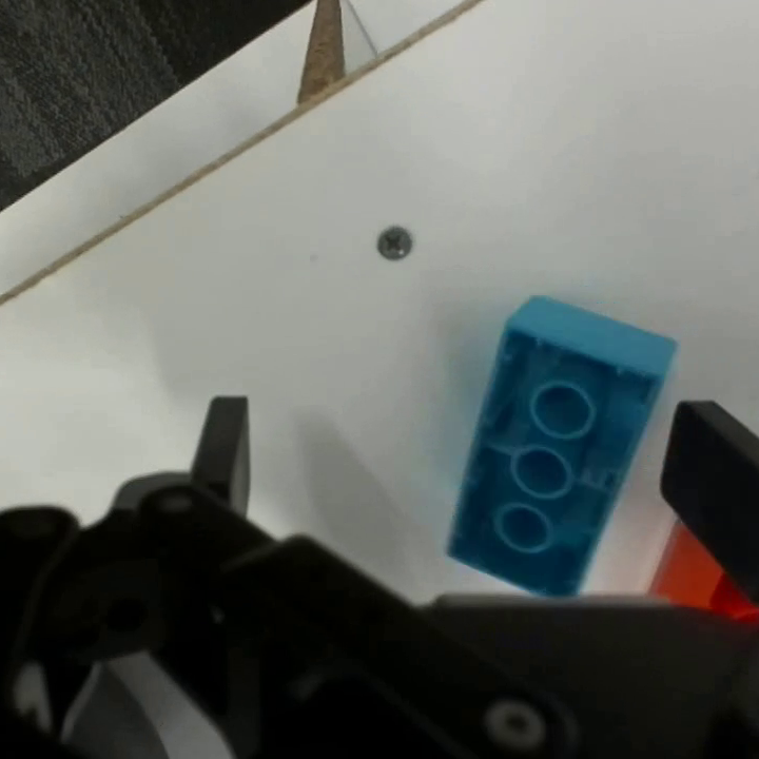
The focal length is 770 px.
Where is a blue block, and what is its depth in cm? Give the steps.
Pixel: (579, 372)
Edge pixels: (479, 424), (626, 473)
Span in the image = sqrt((626 - 479)**2 + (473 - 424)**2) = 155 px
Real span ~ 3.1 cm
Depth = focal length * real span / span in the image = 770 * 3.1 / 155 = 15.4 cm
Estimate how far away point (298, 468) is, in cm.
20.2
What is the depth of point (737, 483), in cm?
13.5
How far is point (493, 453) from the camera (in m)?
0.170
